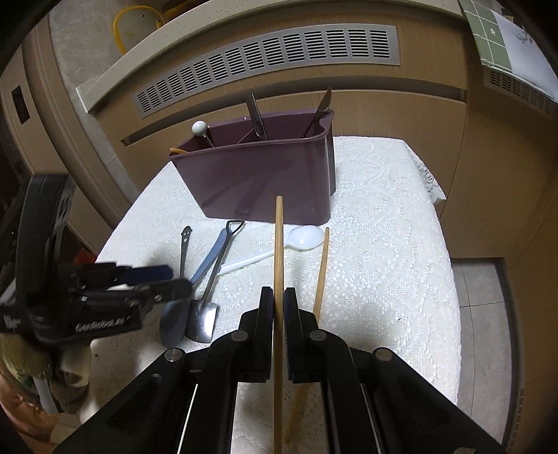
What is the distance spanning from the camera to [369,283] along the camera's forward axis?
179 millimetres

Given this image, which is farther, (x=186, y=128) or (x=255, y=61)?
(x=186, y=128)

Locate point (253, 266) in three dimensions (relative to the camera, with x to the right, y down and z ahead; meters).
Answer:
(-0.026, 0.031, 0.223)

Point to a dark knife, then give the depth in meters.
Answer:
(319, 112), 0.188 meters

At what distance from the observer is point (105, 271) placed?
15.1 cm

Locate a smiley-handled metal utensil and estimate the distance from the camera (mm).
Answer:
(184, 251), 261 mm

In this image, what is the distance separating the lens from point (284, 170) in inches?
7.51

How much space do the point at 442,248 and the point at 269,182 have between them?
0.196m

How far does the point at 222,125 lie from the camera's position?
0.826 ft

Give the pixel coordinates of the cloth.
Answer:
(384,244)

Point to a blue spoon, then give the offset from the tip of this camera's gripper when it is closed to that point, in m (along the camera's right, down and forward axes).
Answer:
(209,258), offset (-0.078, -0.011, 0.106)

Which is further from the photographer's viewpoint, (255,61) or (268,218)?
(255,61)

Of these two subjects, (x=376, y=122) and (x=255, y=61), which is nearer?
(x=255, y=61)

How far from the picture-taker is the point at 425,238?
0.624ft

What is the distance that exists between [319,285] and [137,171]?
2.222 feet

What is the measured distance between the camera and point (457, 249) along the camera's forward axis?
52.9 centimetres

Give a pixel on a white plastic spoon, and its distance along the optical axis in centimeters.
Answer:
[303,238], 22.2 centimeters

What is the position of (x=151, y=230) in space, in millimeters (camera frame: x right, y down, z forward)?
(-210, -11, 313)

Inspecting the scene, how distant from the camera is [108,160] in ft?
1.631

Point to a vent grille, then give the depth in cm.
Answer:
[269,66], 30.1 cm

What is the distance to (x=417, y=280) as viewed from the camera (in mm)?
165

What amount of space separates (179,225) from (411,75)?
47.2 cm

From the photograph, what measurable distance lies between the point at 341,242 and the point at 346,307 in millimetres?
72
